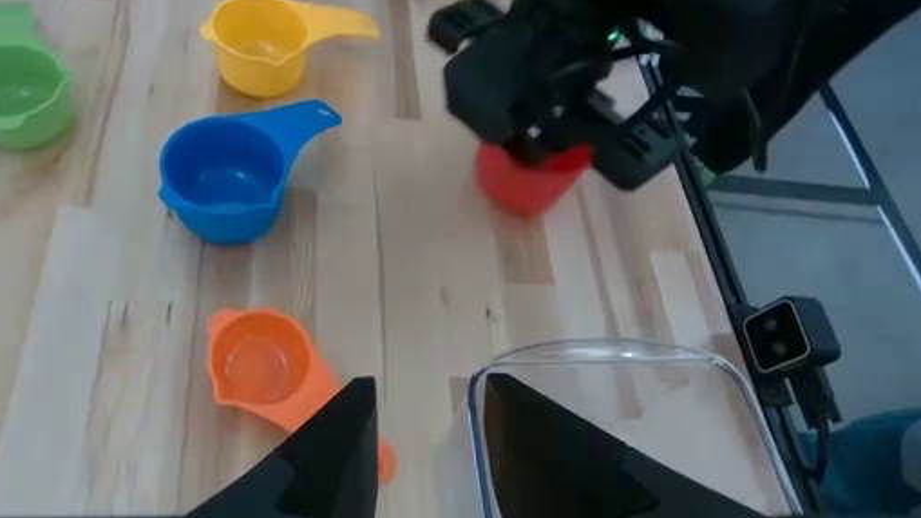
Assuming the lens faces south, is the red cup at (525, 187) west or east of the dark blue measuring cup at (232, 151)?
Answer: west
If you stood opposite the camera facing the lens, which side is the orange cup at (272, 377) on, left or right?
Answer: right
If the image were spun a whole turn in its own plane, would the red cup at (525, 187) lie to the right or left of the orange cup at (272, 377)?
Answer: right
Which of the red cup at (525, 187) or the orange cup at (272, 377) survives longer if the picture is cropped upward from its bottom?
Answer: the red cup
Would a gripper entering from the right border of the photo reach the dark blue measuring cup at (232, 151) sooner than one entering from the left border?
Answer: no
